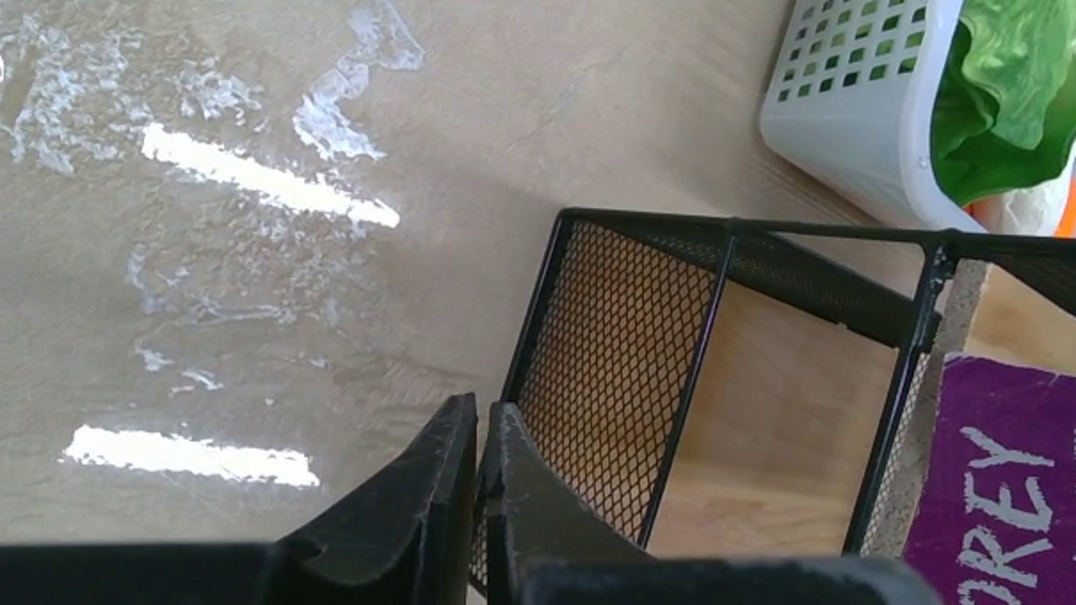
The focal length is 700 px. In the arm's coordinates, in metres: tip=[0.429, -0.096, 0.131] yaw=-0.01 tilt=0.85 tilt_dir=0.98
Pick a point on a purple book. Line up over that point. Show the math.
Purple book: pixel (993, 538)
Going straight down, the gripper lands at: (315, 322)
Error right in the picture ≈ 0.094 m
Error up in the picture ≈ -0.028 m
Picture right, in the arm's axes = (cos(yaw), sin(yaw)) = (cos(-0.01), sin(-0.01)) = (1.000, -0.010)
Picture up, in the arm's axes = (-sin(yaw), cos(yaw)) = (0.010, 1.000)
Move = error right * picture right + error up * picture up = 0.094 * (1.000, -0.010) + (-0.028) * (0.010, 1.000) = (0.094, -0.029) m
Goal = tip + move = (0.429, -0.096) + (0.094, -0.029) = (0.523, -0.125) m
Distance to move = sqrt(0.094^2 + (-0.029)^2) = 0.098 m
Lined up before the move (within 0.02 m)? 0.098 >= 0.02, so no
